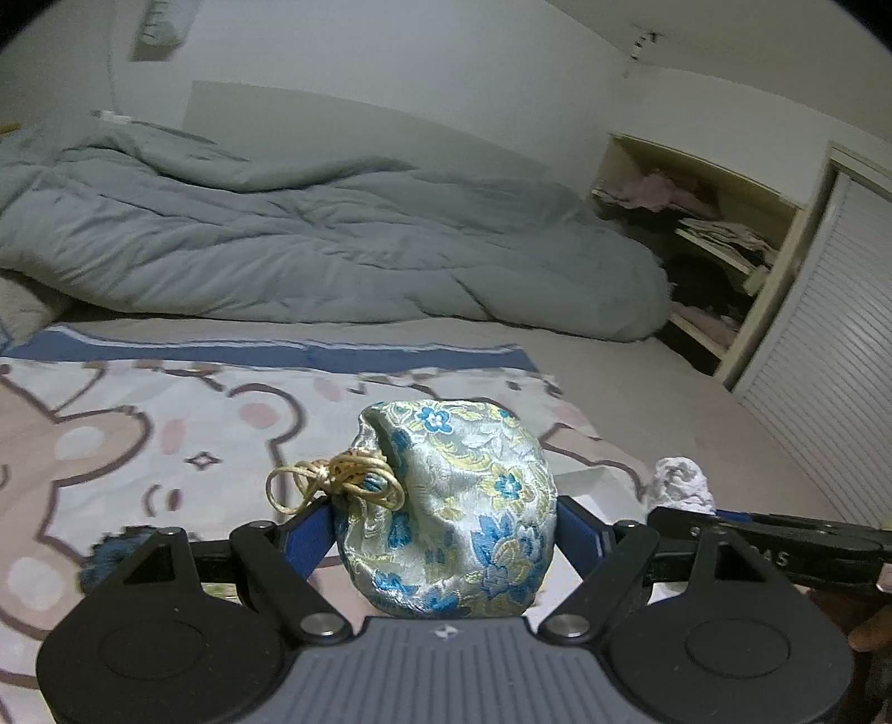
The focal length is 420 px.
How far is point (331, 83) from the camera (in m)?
0.85
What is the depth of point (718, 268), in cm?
122.6
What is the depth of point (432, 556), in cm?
11.9
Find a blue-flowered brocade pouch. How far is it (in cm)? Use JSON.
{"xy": [469, 544], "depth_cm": 11.4}
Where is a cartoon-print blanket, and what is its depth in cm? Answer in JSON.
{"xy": [103, 446], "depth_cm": 32.7}
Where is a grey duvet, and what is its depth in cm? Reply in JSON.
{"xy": [134, 217], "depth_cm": 50.6}
